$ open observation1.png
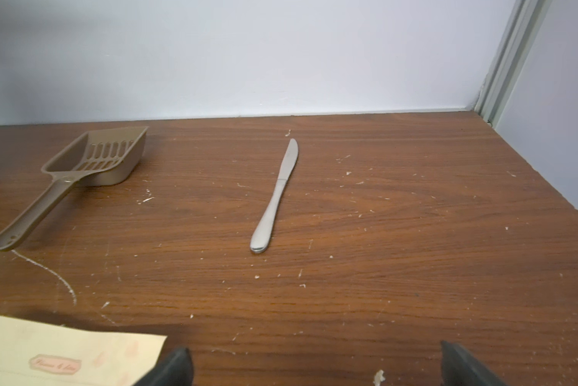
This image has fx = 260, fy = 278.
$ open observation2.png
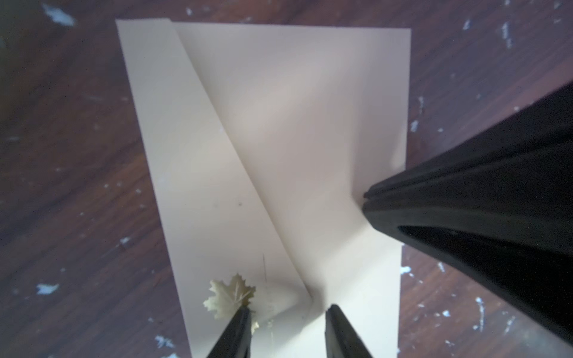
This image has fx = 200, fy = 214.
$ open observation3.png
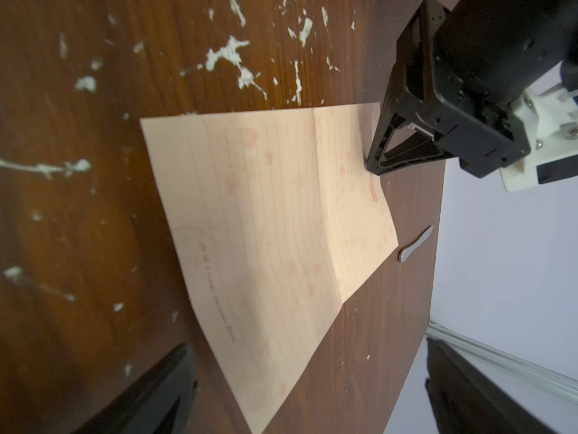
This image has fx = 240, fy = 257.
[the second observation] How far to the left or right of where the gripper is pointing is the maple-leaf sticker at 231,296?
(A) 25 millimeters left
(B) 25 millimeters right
A
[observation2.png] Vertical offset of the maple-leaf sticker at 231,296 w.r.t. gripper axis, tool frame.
4 millimeters up
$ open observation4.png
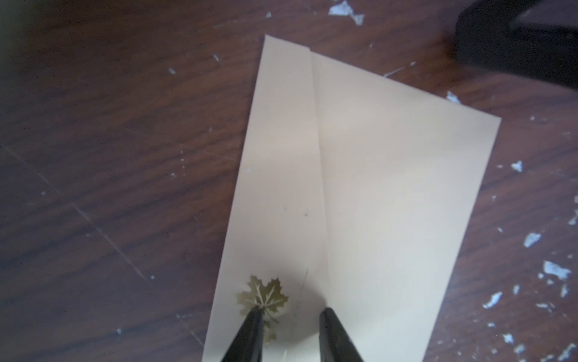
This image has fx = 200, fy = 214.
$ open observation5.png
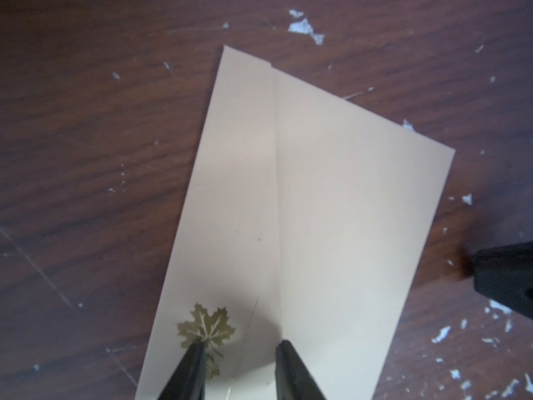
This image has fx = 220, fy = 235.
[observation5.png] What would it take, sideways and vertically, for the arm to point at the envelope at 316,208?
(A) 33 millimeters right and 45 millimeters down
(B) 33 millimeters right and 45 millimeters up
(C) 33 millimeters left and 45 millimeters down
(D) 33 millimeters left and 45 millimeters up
B
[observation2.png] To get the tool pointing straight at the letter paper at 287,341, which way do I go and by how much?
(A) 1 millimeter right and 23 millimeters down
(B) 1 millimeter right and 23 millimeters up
A
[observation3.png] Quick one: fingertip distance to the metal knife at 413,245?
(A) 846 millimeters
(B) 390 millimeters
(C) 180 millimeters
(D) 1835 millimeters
B
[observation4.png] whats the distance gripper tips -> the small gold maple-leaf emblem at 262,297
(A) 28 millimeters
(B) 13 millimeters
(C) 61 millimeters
B
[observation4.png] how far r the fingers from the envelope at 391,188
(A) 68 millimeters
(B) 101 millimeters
A
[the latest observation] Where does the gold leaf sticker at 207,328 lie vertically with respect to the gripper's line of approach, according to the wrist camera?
5 millimeters up
